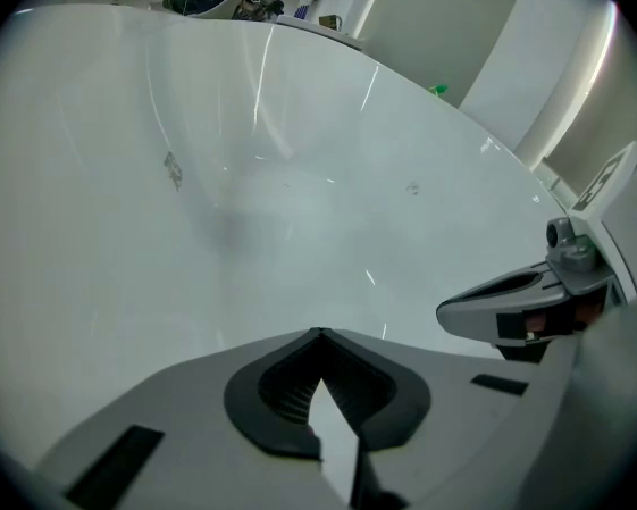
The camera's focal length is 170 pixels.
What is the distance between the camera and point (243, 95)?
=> 41.3 centimetres
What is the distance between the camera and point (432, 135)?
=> 32.0 centimetres
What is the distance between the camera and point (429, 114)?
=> 31.3 centimetres
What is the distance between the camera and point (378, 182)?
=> 48.9 centimetres
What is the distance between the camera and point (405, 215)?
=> 40.7 centimetres
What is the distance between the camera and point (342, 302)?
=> 39.2 centimetres
